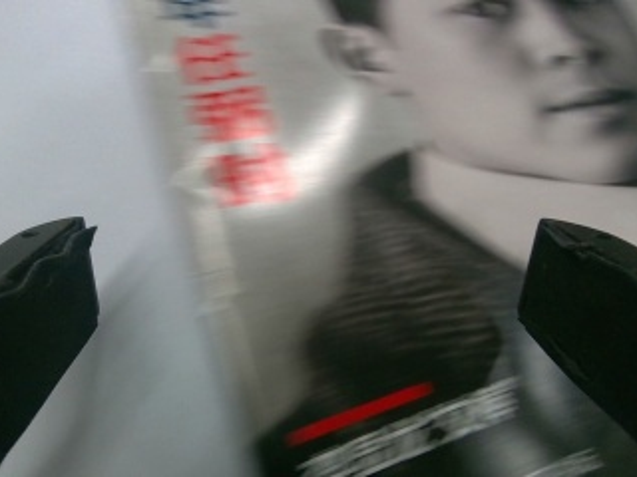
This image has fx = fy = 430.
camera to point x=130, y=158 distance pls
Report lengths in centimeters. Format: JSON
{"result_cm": 11.0}
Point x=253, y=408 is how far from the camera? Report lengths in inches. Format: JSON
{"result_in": 3.7}
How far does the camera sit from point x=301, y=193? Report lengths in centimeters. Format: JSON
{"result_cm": 11.4}
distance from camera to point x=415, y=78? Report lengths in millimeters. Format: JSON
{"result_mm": 132}
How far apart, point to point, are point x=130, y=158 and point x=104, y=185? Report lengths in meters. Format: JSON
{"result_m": 0.010}
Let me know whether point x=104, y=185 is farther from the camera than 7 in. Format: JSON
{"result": false}
